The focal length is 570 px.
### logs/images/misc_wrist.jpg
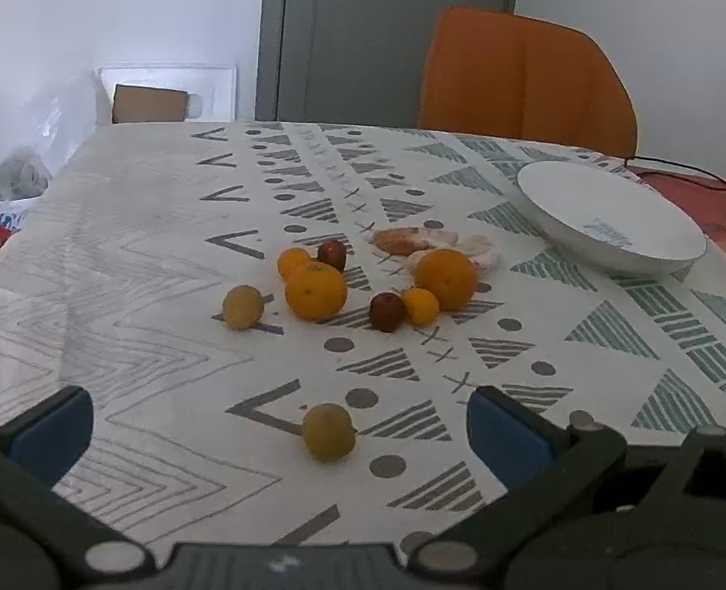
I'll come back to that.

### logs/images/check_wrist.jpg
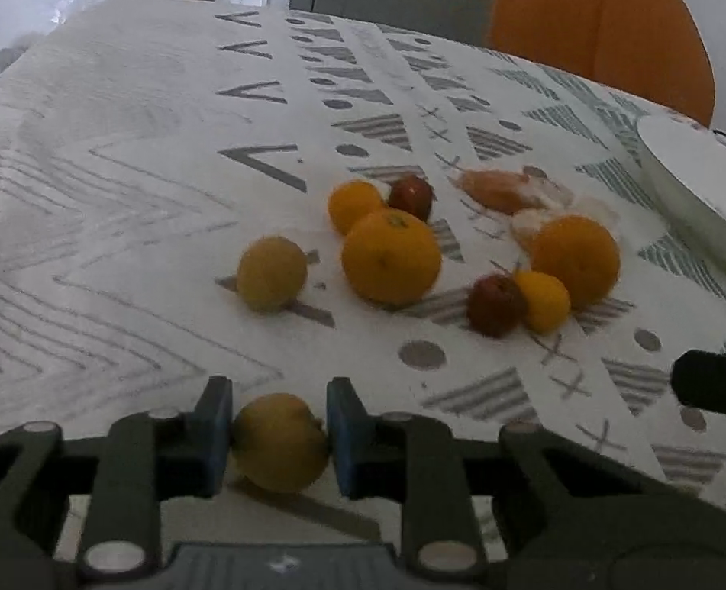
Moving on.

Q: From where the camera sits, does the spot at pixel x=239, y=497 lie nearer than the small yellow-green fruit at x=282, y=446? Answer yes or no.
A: no
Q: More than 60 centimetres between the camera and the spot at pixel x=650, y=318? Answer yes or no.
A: no
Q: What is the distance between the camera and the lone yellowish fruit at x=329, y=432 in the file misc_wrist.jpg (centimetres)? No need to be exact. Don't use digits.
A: twenty-seven centimetres
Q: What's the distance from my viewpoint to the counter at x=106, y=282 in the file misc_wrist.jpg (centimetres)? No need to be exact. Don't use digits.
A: thirty-six centimetres
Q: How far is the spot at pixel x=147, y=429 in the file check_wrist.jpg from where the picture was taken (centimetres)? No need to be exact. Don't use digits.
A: nine centimetres
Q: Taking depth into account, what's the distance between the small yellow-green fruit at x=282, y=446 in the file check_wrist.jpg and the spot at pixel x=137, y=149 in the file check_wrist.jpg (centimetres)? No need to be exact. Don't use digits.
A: twenty centimetres
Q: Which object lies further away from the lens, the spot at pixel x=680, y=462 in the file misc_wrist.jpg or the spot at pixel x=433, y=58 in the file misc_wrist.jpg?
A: the spot at pixel x=433, y=58 in the file misc_wrist.jpg
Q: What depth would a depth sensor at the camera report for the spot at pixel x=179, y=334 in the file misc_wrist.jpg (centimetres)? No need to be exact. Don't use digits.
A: thirty-three centimetres
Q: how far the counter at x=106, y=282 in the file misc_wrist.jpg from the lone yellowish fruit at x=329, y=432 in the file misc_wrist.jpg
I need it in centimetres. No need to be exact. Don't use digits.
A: twenty centimetres
